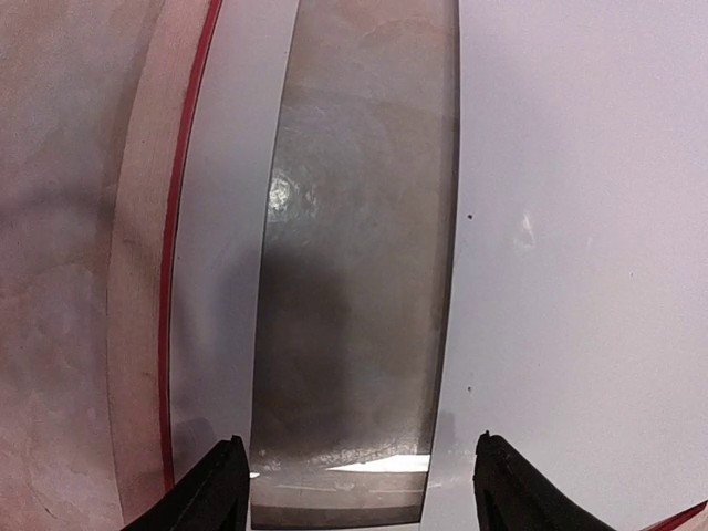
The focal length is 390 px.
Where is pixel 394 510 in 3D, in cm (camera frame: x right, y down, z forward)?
(1.4, 8.9, 12.3)

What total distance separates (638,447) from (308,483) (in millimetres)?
162

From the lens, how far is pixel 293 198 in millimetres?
116

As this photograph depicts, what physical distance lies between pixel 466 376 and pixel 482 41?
0.124m

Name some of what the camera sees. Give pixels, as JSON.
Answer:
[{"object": "glass strip", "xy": [354, 277]}]

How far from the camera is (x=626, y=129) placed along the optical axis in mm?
141

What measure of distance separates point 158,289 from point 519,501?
0.098 metres

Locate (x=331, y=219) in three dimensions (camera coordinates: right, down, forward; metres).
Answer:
(-0.007, -0.014, 0.118)

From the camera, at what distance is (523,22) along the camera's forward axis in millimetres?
130

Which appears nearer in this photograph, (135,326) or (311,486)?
(135,326)

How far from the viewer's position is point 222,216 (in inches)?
4.34

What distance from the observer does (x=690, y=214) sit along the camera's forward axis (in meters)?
0.150

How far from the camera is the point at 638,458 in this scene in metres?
0.146

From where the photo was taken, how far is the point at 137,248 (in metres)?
0.090

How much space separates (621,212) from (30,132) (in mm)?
233

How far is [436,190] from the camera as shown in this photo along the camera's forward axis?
124mm

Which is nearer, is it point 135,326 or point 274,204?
point 135,326

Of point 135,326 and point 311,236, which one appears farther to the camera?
point 311,236
